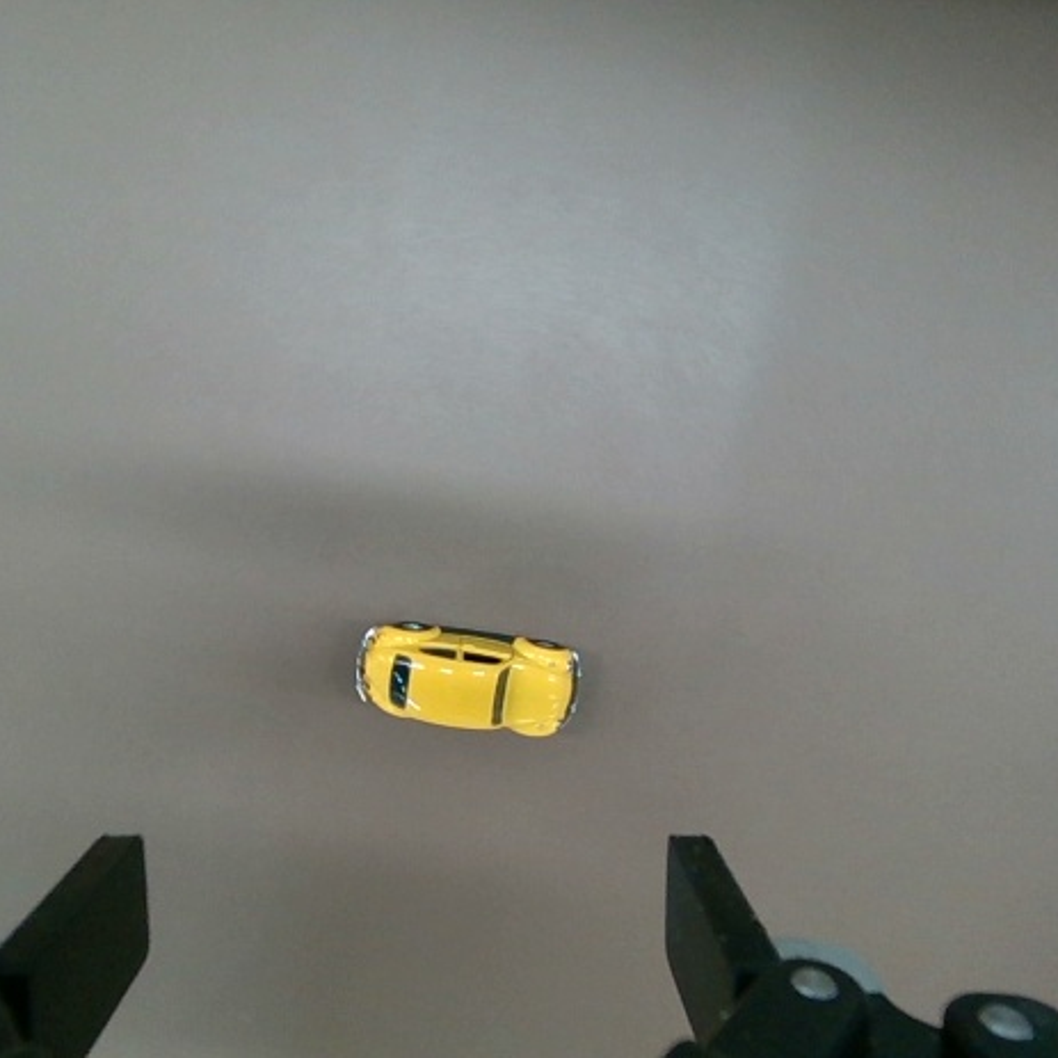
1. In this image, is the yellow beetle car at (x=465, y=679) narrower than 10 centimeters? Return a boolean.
true
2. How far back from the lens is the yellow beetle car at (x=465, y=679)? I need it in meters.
0.430 meters or so.
